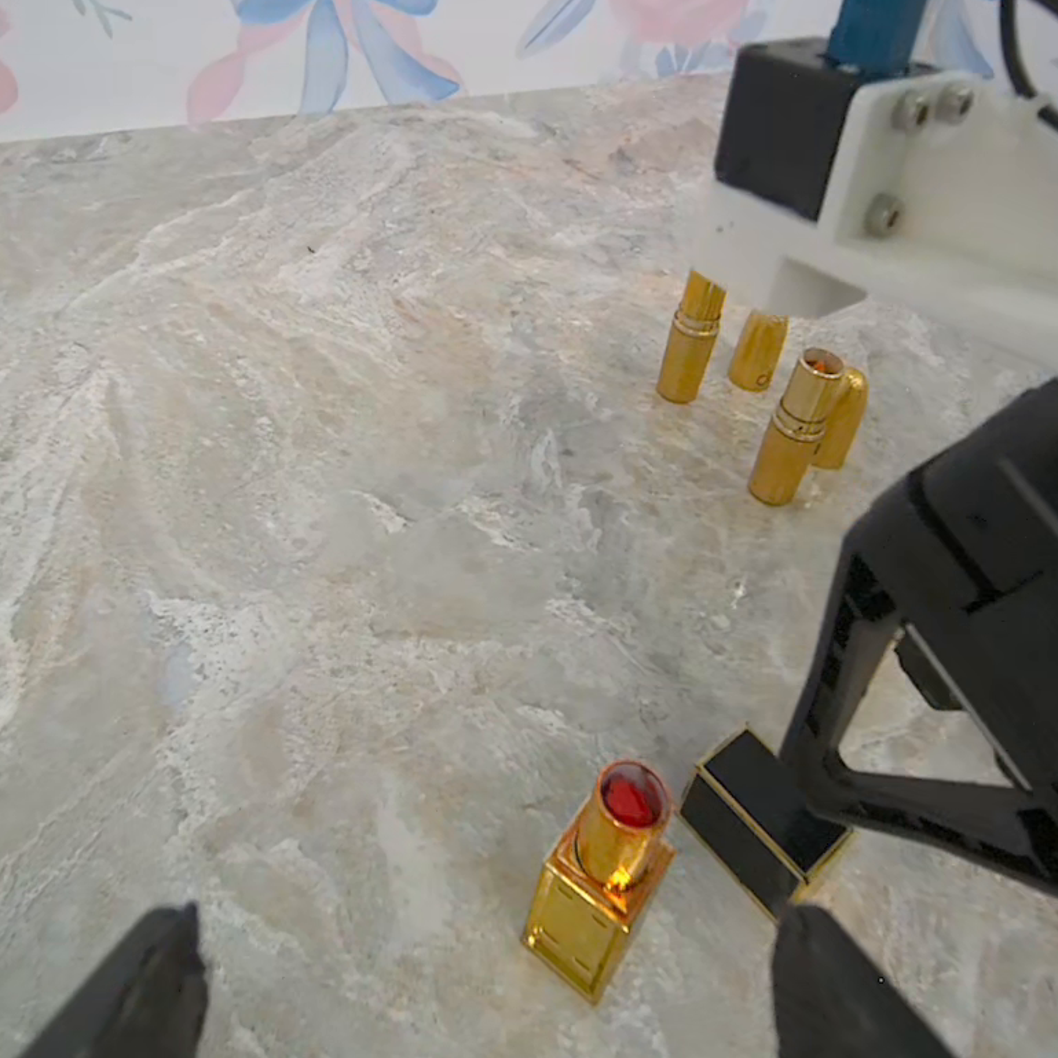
1. The square gold-and-black lipstick located at (x=597, y=878) width?
Options: 10.7 centimeters | 5.0 centimeters | 2.3 centimeters | 1.1 centimeters
2.3 centimeters
